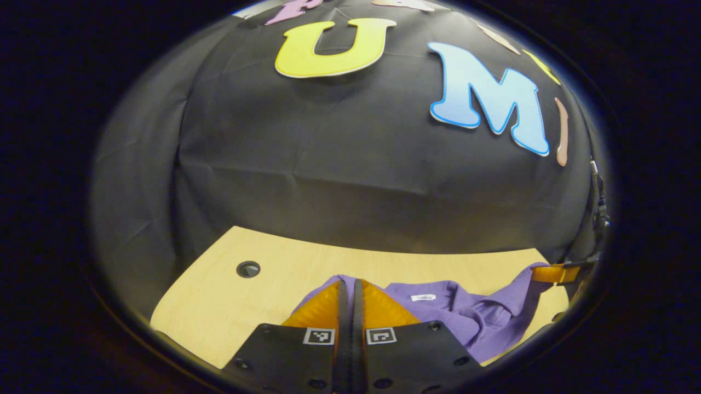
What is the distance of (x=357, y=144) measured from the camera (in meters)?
0.342

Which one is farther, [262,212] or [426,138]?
[262,212]

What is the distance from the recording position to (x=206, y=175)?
1.447 feet

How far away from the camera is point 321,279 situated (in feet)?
1.008

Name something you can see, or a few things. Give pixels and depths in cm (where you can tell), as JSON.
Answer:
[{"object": "purple garment", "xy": [465, 317]}, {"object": "wooden table", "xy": [230, 306], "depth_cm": 19.3}]

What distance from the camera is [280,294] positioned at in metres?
0.254

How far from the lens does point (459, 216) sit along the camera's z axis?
35.8 centimetres

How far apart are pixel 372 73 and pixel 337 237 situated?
1.488 feet

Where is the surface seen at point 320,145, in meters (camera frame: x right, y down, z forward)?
(-0.064, -0.136, 0.356)

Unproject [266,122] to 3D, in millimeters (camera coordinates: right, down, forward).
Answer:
(-204, -218, 356)

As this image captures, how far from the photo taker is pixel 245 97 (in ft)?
1.105

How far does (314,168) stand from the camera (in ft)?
1.228

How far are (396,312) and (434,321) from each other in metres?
0.027

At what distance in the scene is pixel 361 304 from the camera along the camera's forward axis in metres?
0.093

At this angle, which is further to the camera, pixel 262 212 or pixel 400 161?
pixel 262 212

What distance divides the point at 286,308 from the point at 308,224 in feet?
0.796

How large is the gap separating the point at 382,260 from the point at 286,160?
34.6cm
